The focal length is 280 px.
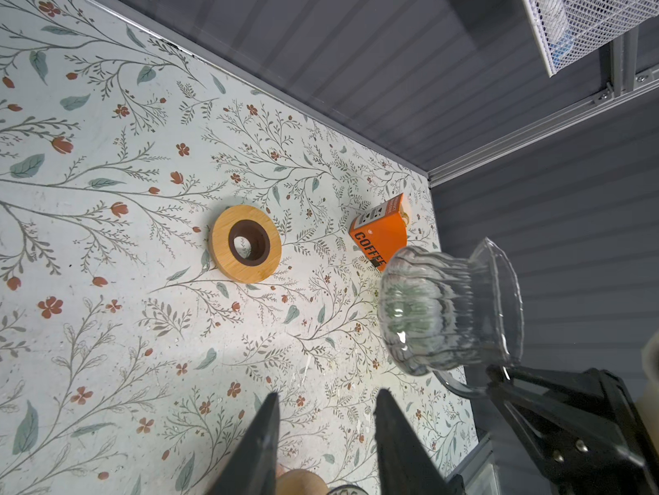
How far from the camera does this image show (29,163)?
258 millimetres

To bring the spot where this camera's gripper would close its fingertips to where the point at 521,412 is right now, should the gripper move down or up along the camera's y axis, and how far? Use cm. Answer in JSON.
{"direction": "down", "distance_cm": 7.6}

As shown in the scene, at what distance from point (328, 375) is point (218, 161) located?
0.346 metres

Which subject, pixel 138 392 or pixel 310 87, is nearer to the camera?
pixel 138 392

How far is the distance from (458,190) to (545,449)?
781mm

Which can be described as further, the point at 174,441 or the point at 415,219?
the point at 415,219

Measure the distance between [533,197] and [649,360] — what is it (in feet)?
2.175

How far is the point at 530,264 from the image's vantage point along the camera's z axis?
2.410 ft

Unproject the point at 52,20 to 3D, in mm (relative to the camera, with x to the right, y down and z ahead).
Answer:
(-297, -228, 294)

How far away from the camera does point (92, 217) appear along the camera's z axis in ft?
0.921

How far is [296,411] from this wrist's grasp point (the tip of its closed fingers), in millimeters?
342

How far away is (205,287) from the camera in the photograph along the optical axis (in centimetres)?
34.2

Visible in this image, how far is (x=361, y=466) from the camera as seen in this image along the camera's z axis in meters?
0.446

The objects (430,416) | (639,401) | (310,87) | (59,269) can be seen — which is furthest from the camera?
(430,416)

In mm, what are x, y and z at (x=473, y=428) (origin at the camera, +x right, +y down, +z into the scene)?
(370, 436, 718)

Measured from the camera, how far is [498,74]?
0.562m

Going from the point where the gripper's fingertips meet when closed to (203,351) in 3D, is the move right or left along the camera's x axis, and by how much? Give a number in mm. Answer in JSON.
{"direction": "left", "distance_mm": 147}

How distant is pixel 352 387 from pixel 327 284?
0.168m

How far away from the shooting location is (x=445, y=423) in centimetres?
63.7

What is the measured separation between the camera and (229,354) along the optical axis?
345 millimetres

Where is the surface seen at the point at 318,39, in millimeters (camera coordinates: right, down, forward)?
(-17, -318, 453)

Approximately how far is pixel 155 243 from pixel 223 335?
12.9cm

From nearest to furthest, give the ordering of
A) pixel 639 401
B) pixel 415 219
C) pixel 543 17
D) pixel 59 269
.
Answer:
1. pixel 639 401
2. pixel 59 269
3. pixel 543 17
4. pixel 415 219

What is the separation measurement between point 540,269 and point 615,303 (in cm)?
14.9

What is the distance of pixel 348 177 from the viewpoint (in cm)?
59.7

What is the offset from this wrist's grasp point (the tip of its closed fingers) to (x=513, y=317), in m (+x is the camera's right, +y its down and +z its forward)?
(0.140, -0.002, 0.116)
